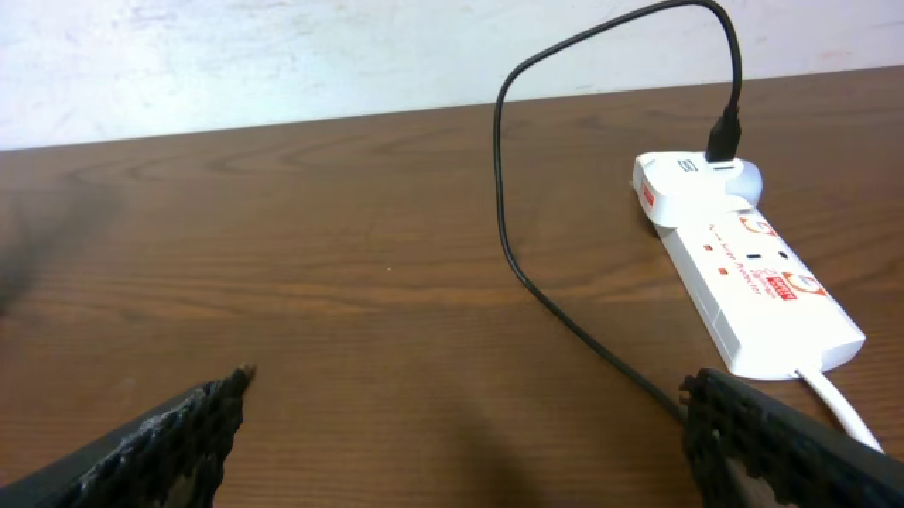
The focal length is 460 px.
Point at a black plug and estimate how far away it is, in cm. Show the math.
Pixel: (726, 129)
Edge pixels: (718, 160), (732, 107)
Size in pixels = √((732 − 718)² + (160 − 107)²) = 55 px
Actual size ≈ 3.3 cm
Depth = focal length × actual size ÷ size in pixels = 460 × 3.3 ÷ 55 = 27.6 cm
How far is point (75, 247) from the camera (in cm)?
43.3
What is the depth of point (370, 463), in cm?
22.8
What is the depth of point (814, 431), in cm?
6.6
